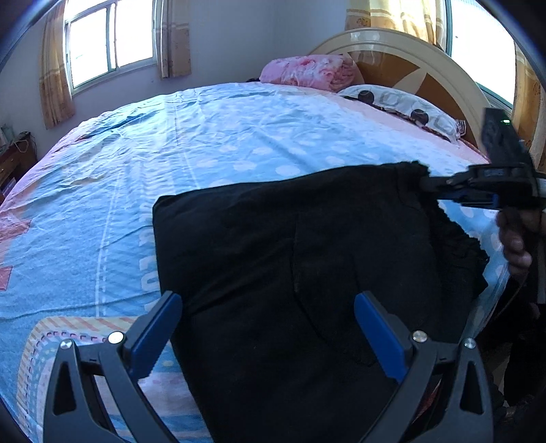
Question: How far does point [310, 133] lie from the point of view of this shot? In centimeters, please.
Answer: 38.3 centimetres

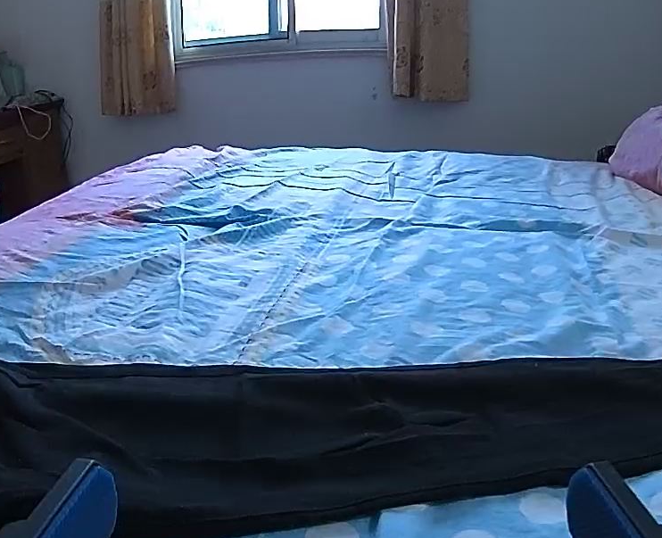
Question: How far does point [114, 416] lie from the point of view of this shot? In centimeters, please.
Answer: 39.7 centimetres

